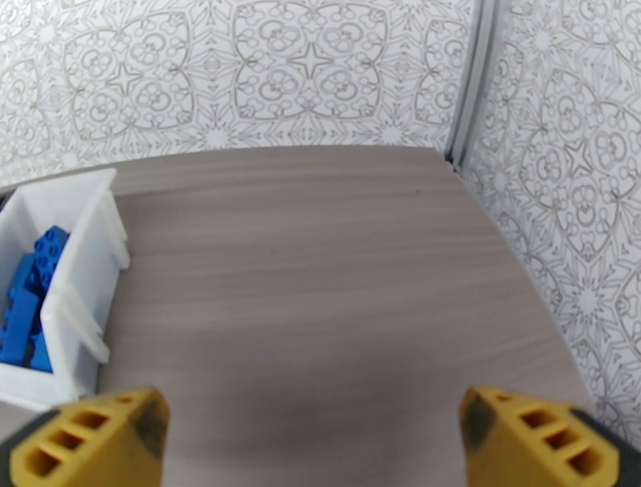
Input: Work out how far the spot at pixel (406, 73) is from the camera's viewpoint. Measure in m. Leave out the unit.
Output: 0.402
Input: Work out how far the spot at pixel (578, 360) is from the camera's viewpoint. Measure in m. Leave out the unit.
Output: 0.256
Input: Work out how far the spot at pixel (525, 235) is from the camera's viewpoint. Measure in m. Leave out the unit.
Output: 0.365
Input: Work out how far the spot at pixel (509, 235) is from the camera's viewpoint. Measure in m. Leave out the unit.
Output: 0.395
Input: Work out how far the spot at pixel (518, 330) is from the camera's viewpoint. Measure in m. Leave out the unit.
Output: 0.228
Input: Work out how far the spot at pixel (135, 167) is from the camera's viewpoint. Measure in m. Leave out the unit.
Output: 0.375
